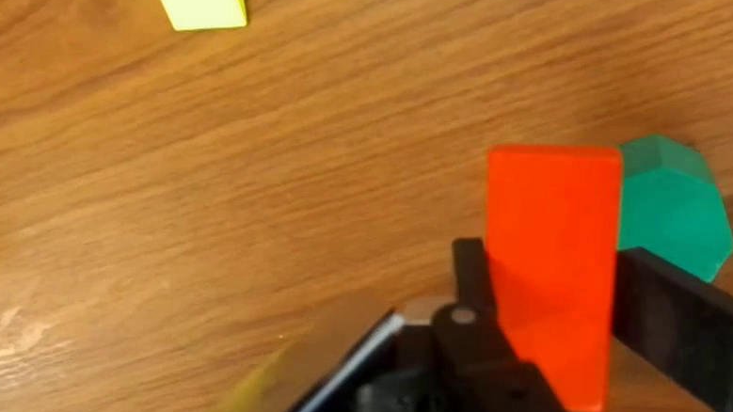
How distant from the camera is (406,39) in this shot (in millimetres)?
238

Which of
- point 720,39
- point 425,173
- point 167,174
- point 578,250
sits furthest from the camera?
point 167,174

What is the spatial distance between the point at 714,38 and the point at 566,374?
0.400ft

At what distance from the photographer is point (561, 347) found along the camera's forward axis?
0.500ft

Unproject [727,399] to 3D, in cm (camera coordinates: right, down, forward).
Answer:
(5.3, 2.9, 9.6)

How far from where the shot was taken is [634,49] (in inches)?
8.41

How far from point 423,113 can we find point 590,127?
58 millimetres

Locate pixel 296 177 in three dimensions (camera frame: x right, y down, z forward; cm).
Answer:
(-2.6, -1.1, 27.1)

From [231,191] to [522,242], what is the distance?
16.0 cm

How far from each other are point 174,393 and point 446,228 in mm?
158

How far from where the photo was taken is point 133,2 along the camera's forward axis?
0.268m

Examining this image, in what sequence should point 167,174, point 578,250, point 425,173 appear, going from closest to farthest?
point 578,250 → point 425,173 → point 167,174

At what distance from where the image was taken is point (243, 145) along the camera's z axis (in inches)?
10.77

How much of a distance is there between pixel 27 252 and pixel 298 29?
17.1 centimetres

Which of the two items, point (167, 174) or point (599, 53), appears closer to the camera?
point (599, 53)

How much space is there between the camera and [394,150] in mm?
253

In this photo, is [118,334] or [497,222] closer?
[497,222]

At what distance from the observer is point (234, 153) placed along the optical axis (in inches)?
10.87

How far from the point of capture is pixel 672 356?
0.135 m

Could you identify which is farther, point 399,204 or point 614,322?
point 399,204

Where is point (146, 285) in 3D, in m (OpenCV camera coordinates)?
(-0.095, 0.035, 0.314)

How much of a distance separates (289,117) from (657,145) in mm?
133

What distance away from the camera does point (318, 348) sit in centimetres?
11.5
